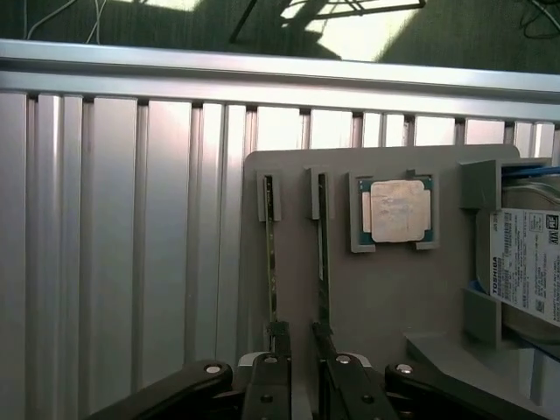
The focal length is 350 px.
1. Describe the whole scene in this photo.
A grey fixture holding computer parts sits on a ridged silver metal surface, with two thin upright boards, a processor and a Toshiba drive in its holders. Black gripper fingers reach in from the bottom edge. Beyond the metal surface is a dark green floor with patches of sunlight and some cables.
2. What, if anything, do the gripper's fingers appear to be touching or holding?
The black fingers are at the near ends of the two thin upright boards, but it's unclear whether they are gripping either one.
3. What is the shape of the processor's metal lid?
Roughly square with rounded corners and side tabs
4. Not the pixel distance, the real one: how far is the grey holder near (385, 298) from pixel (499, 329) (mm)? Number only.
74
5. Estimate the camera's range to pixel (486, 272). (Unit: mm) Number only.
241
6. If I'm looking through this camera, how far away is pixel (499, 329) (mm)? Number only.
225
